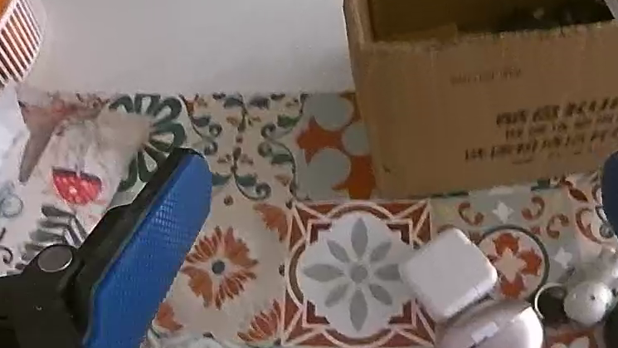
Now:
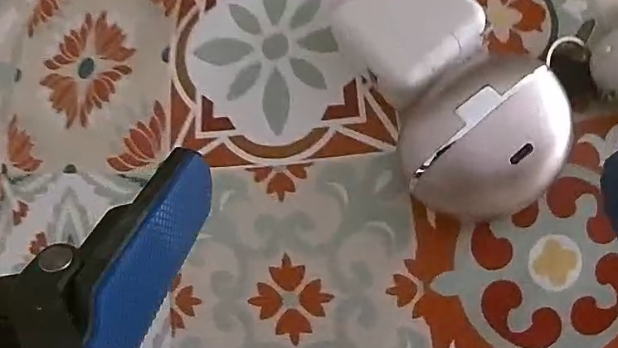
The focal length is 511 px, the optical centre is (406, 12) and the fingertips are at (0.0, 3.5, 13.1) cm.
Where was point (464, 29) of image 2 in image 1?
[482, 283]
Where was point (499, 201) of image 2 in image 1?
out of view
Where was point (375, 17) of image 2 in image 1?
[426, 273]
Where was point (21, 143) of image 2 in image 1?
[164, 310]
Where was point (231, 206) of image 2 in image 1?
out of view
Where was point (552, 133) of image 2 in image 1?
out of view
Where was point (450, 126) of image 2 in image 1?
[467, 340]
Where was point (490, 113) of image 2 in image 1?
[492, 335]
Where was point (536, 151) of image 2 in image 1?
out of view
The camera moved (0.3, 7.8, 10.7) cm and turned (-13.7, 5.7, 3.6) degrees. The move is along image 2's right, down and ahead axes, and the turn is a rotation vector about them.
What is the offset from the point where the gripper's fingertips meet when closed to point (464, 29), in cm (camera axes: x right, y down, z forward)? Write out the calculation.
Match in image 1: (482, 283)
Lens distortion: too large to triangulate
Estimated depth ≈ 17.6 cm
Right of the camera = (x - centre x) × depth / focal length = (464 - 406) × 17.6 / 511 = 2.0 cm
Down from the camera = (y - centre y) × depth / focal length = (29 - 12) × 17.6 / 511 = 0.6 cm
From the fingertips = (right, down, depth) - fingertips = (2.0, 0.6, 17.6) - (0.0, 3.5, 13.1) = (2.0, -2.9, 4.5) cm
Between the fingers? no
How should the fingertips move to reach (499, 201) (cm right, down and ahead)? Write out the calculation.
Match in image 1: out of view, so can't triangulate
Estimated depth ≈ 14.8 cm
Right of the camera ≈ 2.9 cm
Down from the camera ≈ 5.8 cm
From the fingertips = (right, down, depth) - fingertips = (2.9, 5.8, 14.8) - (0.0, 3.5, 13.1) = (2.9, 2.3, 1.7) cm
Between the fingers? no
